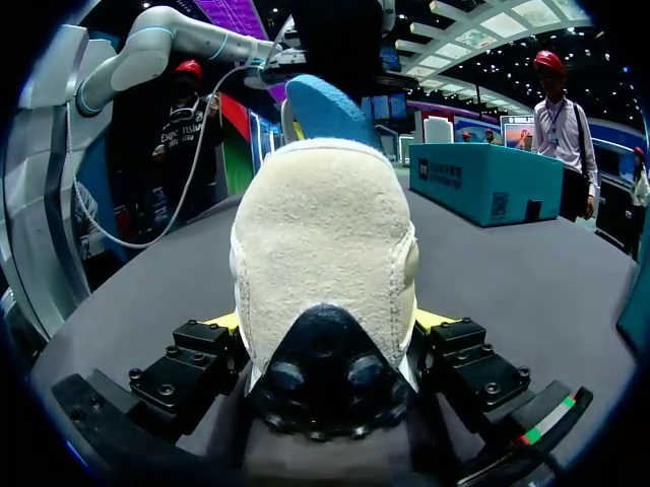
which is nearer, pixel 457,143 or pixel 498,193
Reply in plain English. Of pixel 498,193 and pixel 457,143, the one nearer the lens is pixel 498,193.
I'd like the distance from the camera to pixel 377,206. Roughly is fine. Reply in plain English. The depth of pixel 377,206 is 0.07 m.
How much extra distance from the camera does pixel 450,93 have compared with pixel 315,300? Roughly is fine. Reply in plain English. With pixel 315,300 set to zero depth, pixel 450,93 sits at 4.95 m.
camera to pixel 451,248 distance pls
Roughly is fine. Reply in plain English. The distance from the camera to pixel 451,248 comes out to 0.25 m.
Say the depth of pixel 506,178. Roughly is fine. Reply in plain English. The camera sees pixel 506,178 at a depth of 0.26 m.
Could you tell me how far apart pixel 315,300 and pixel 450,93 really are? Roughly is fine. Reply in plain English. Going straight from pixel 315,300 to pixel 450,93 covers 7.74 m.
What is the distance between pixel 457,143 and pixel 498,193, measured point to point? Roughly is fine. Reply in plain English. In the real scene, pixel 457,143 and pixel 498,193 are separated by 0.13 m, point to point.
